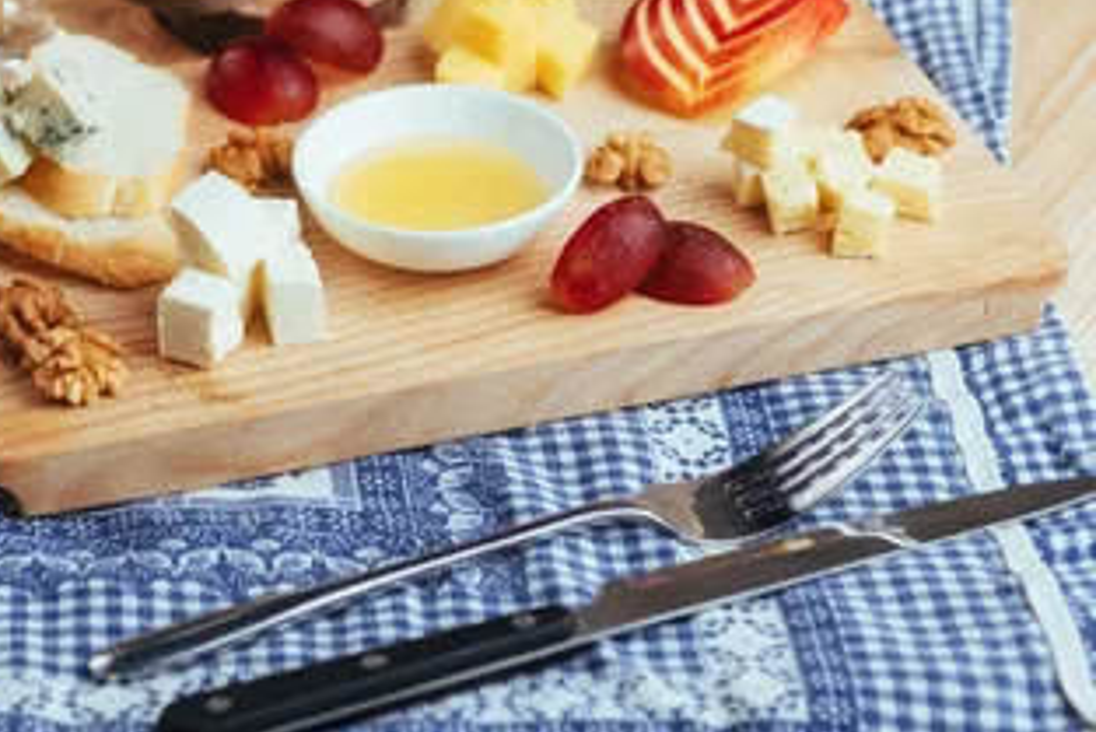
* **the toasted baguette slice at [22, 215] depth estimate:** 986 millimetres
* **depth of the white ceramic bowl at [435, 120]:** 1028 millimetres
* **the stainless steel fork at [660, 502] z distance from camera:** 921 millimetres
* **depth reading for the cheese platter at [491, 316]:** 973 millimetres
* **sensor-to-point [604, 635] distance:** 877 millimetres
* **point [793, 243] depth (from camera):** 1005 millimetres
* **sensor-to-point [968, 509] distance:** 917 millimetres
